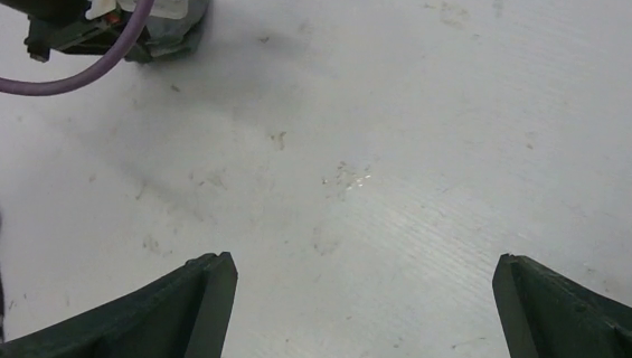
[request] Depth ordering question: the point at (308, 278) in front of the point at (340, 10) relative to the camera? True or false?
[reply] True
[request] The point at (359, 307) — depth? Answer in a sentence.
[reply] It's about 316 millimeters away.
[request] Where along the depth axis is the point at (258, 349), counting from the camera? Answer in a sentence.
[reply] It's about 337 millimeters away.
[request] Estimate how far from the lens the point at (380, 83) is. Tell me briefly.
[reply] Estimated at 364 millimeters.
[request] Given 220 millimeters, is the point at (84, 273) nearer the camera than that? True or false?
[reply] False
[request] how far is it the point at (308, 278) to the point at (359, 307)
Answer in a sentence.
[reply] I get 44 millimeters.
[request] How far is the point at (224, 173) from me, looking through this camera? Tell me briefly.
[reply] Roughly 398 millimeters from the viewpoint.
